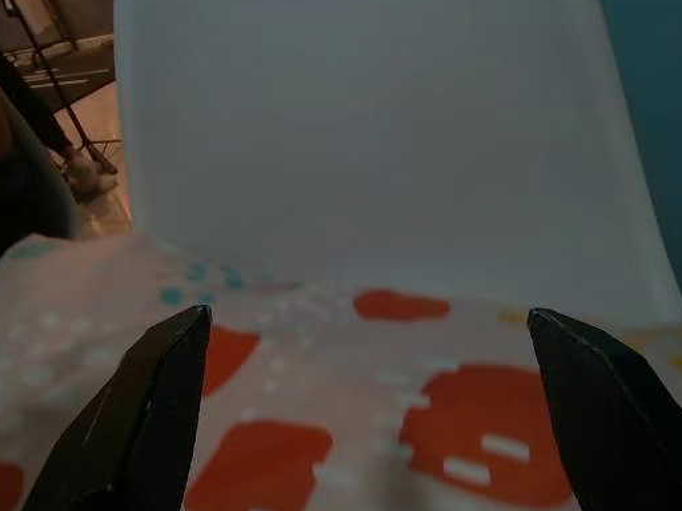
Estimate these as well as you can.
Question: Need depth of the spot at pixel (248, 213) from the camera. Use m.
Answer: roughly 0.424 m

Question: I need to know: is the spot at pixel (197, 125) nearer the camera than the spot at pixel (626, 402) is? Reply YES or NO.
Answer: NO

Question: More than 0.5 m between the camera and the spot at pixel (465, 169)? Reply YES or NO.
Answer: NO

